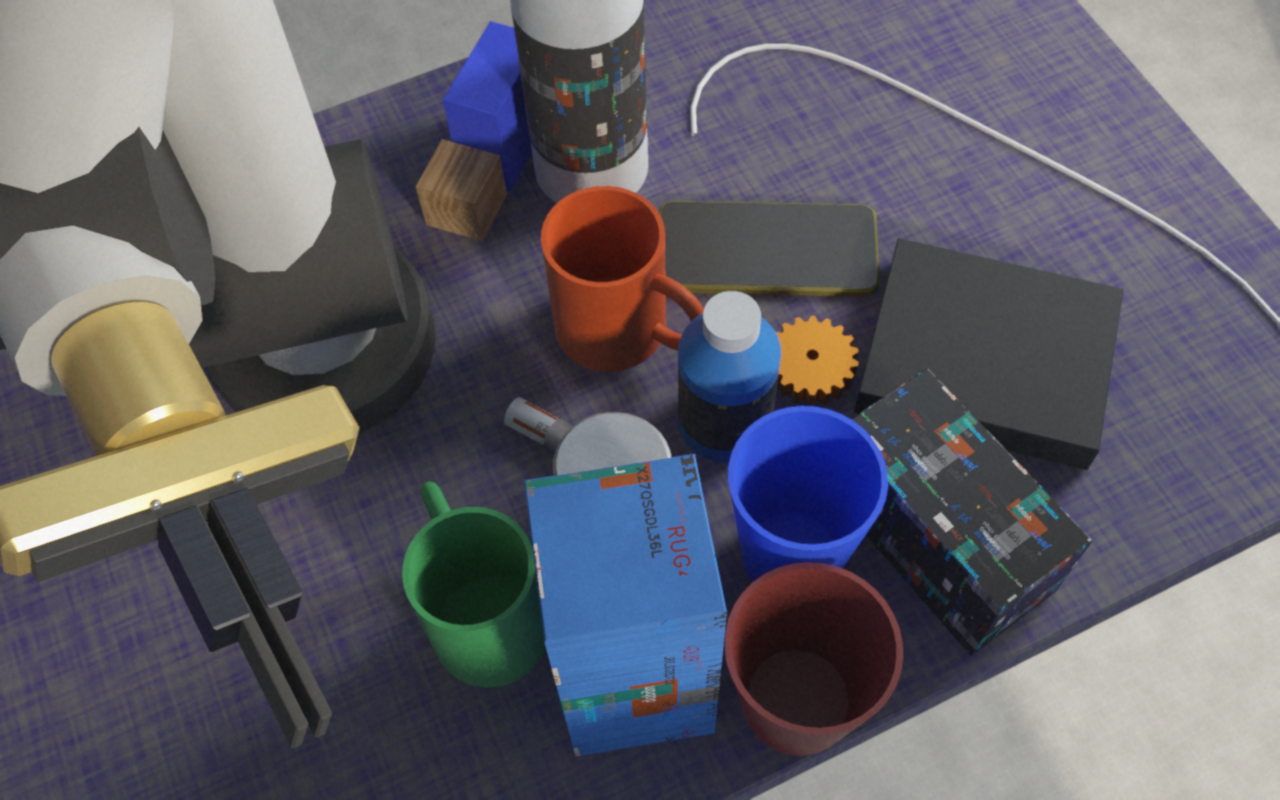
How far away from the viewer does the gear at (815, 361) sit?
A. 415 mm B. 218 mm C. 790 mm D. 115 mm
C. 790 mm
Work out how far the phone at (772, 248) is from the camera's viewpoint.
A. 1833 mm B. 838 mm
B. 838 mm
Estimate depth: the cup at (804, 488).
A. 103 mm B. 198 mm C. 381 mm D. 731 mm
D. 731 mm
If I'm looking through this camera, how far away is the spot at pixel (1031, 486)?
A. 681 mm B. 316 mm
A. 681 mm
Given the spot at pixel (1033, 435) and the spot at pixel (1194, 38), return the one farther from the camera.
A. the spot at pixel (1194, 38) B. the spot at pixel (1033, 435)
A. the spot at pixel (1194, 38)
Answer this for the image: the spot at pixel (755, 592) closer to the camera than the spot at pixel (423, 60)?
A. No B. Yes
B. Yes
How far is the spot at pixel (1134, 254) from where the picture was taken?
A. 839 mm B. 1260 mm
A. 839 mm
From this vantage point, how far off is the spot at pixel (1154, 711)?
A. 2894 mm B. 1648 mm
B. 1648 mm
